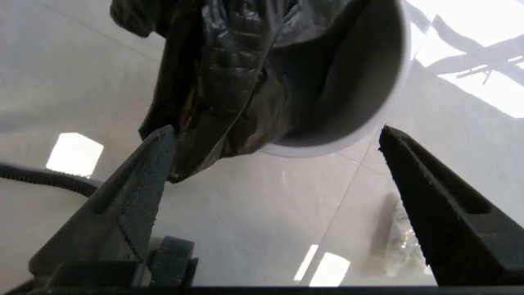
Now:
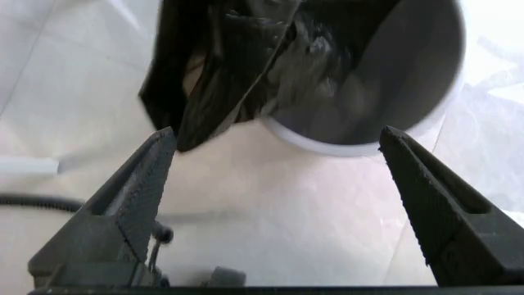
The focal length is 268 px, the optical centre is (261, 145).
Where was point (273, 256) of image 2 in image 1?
[221, 227]
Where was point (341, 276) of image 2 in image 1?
[280, 245]
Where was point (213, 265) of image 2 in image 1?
[162, 234]
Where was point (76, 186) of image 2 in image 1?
[13, 150]
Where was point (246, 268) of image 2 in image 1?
[195, 236]
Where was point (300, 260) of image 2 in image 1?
[245, 230]
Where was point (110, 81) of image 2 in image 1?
[52, 38]
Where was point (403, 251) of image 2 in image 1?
[336, 226]
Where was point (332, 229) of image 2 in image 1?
[277, 204]
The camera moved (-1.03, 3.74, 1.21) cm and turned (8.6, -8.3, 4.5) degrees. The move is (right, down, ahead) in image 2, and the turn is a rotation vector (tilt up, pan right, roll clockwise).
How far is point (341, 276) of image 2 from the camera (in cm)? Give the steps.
Same point in image 1: (280, 245)
Lens distortion: small
With the camera's turn undone = (280, 245) rotated by (-8.6, 8.3, -4.5) degrees = (333, 293)
Shift in y = 293 - 276 = 17 px
Pixels from centre = 293 - 145 = 148 px
Depth = (focal length * move down - pixels from centre * move ahead) / shift = (268 * 3.74 - 148 * 1.21) / 17 = (1002.32 - 179.08) / 17 = 823.24 / 17 = 48.4 cm
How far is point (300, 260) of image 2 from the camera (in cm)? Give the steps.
Same point in image 1: (245, 230)
Lens distortion: small
With the camera's turn undone = (245, 230) rotated by (-8.6, 8.3, -4.5) degrees = (293, 277)
Shift in y = 277 - 260 = 17 px
Pixels from centre = 277 - 145 = 132 px
Depth = (focal length * move down - pixels from centre * move ahead) / shift = (268 * 3.74 - 132 * 1.21) / 17 = (1002.32 - 159.72) / 17 = 842.6 / 17 = 49.6 cm
